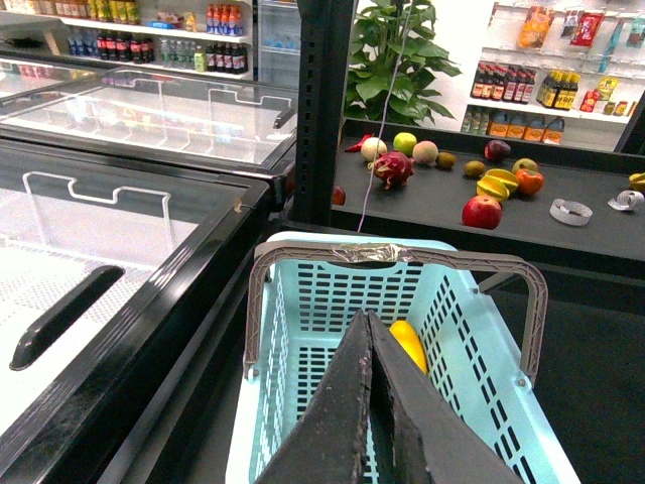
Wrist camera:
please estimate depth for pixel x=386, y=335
8.6cm.
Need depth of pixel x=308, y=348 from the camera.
66.2cm.
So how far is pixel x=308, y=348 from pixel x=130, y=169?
55.1cm.
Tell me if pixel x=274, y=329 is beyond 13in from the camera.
Yes.
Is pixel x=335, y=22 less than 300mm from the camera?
No.
